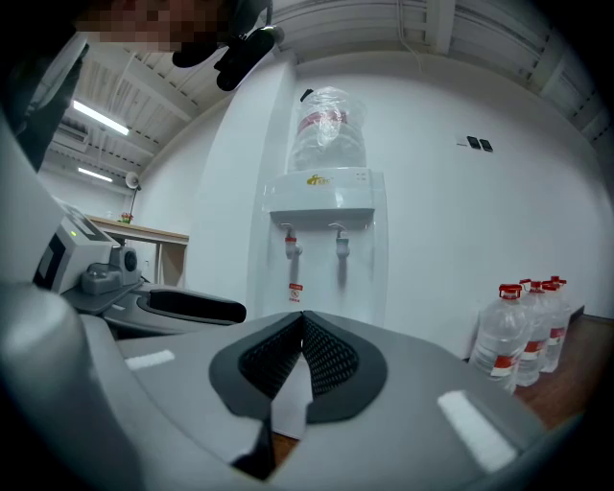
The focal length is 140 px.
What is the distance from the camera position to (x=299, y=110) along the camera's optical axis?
0.452 metres

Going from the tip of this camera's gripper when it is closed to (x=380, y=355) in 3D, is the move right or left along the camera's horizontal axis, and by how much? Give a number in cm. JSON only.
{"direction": "right", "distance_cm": 3.9}

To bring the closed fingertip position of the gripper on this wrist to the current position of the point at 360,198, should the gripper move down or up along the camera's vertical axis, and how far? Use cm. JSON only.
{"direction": "up", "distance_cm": 14.3}

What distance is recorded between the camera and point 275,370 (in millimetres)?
71

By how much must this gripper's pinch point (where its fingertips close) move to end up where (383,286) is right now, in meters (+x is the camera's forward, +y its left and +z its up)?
(0.149, -0.156, -0.035)

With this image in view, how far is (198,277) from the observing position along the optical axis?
0.680 m

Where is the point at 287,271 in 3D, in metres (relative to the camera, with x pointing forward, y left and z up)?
(0.343, 0.047, -0.075)

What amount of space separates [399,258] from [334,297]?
0.306 m

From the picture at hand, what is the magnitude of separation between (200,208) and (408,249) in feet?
3.519

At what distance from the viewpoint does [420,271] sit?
419 millimetres

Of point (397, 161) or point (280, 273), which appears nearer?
point (280, 273)

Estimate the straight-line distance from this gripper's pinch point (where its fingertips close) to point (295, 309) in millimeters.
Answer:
245

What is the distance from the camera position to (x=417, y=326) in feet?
1.339

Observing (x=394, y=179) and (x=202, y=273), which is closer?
(x=394, y=179)

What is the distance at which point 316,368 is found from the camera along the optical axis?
8.0 cm

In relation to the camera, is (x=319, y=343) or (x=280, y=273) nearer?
(x=319, y=343)

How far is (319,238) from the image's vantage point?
0.331 metres

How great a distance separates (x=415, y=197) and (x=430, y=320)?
1.515 feet

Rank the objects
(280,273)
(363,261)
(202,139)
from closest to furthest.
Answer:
(363,261), (280,273), (202,139)

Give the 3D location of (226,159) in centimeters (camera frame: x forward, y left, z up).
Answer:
(73.2, 47.8, 48.8)

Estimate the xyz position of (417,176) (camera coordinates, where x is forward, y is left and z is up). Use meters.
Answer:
(0.447, -0.427, 0.247)

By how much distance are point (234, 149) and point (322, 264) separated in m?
0.865

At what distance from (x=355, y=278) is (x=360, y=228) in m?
0.109

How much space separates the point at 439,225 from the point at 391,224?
18.7 cm

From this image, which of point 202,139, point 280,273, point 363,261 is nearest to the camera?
point 363,261

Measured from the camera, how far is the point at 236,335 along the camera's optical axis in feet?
0.215

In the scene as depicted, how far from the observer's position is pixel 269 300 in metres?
0.329
